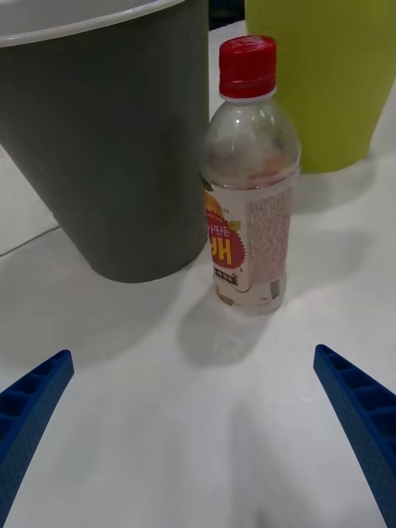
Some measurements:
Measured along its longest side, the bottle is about 7.8 inches.
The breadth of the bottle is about 2.3 inches.
